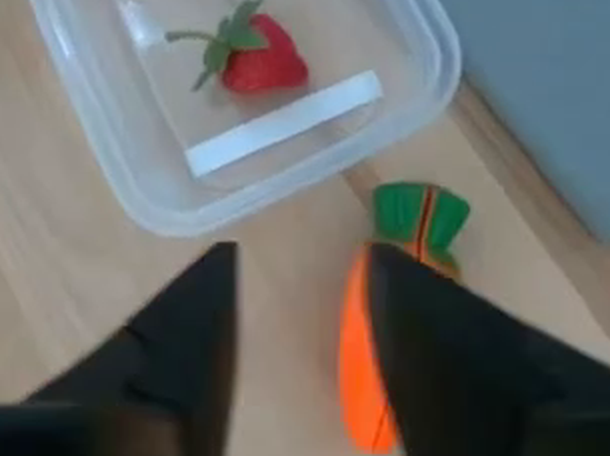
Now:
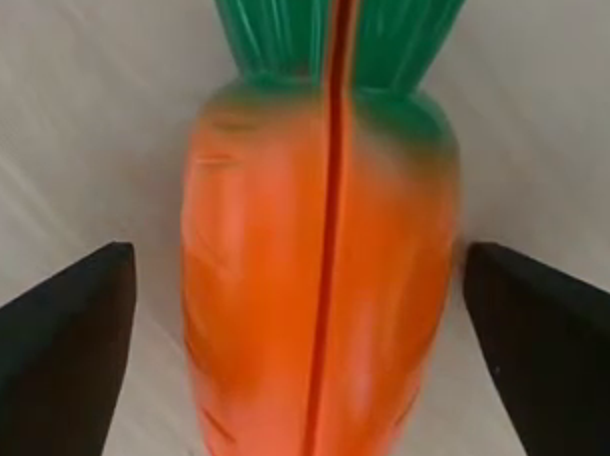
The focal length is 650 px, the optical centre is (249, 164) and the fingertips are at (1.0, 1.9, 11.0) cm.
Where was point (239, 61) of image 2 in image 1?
[383, 235]
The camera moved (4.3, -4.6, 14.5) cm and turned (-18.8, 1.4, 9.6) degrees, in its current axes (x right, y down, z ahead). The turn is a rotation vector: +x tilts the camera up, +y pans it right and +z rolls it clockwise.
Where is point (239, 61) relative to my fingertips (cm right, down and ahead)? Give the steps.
Match in image 1: (383, 235)
Lens distortion: small
Without the rotation = (383, 235) rotated by (18.8, -1.4, -9.6) degrees = (361, -3)
Parallax in x = 361 - 239 = 122 px
Pixels from centre = 361 - 249 = 112 px
Depth = (focal length * move right - pixels from centre * move ahead) / parallax = (650 * 4.3 - 112 * 14.5) / 122 = (2795 - 1624) / 122 = 1171 / 122 = 9.6 cm
Right of the camera = (x - centre x) * depth / focal length = (239 - 249) * 9.6 / 650 = -0.1 cm
Down from the camera = (y - centre y) * depth / focal length = (61 - 164) * 9.6 / 650 = -1.5 cm
From the fingertips = (right, down, depth) - fingertips = (-0.1, -1.5, 9.6) - (1.0, 1.9, 11.0) = (-1.1, -3.4, -1.4) cm
Would closing now pinch that exact spot? no
